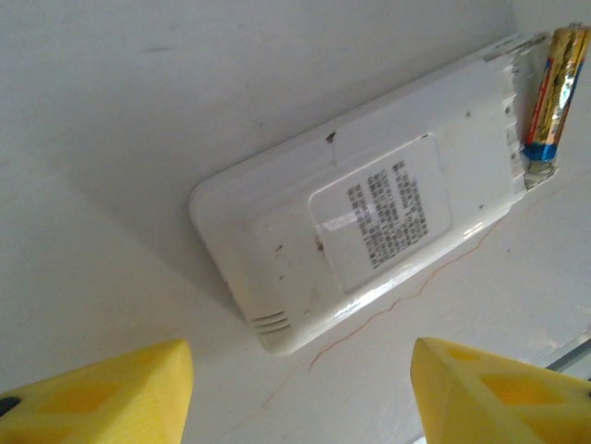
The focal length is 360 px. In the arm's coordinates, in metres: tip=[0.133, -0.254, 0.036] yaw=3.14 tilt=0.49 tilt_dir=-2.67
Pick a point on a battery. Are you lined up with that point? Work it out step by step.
Battery: pixel (571, 41)
Going straight down, the gripper lands at: (291, 343)
Gap right in the picture ~ 0.100 m
Gap up in the picture ~ 0.084 m
Picture right, in the arm's axes = (cos(yaw), sin(yaw)) = (cos(3.14), sin(3.14)) = (-1.000, 0.002)
Picture up, in the arm's axes = (-sin(yaw), cos(yaw)) = (-0.002, -1.000)
Move = gap right * picture right + gap up * picture up = 0.100 * (-1.000, 0.002) + 0.084 * (-0.002, -1.000) = (-0.100, -0.084) m
Goal = tip + move = (0.133, -0.254) + (-0.100, -0.084) = (0.033, -0.338) m
Distance to move = sqrt((-0.100)**2 + (-0.084)**2) = 0.131 m
Lined up (within 0.02 m)? 0.131 >= 0.02, so no
